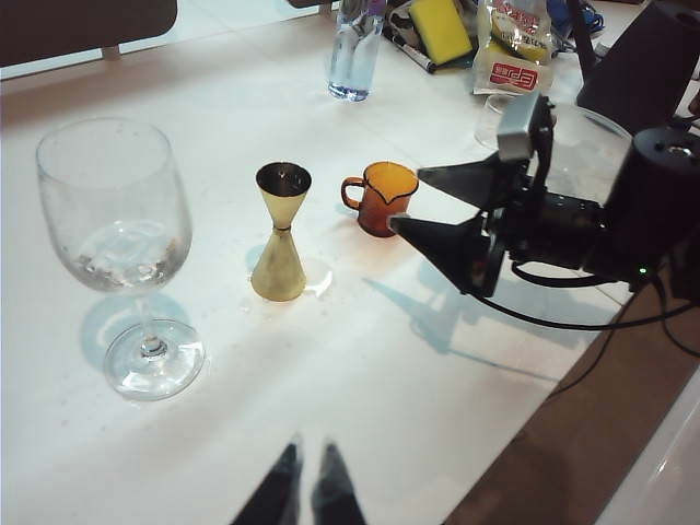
- end effector approach distance the cup @ 387,183: 42.8 cm
- lateral correction for the cup @ 387,183: right
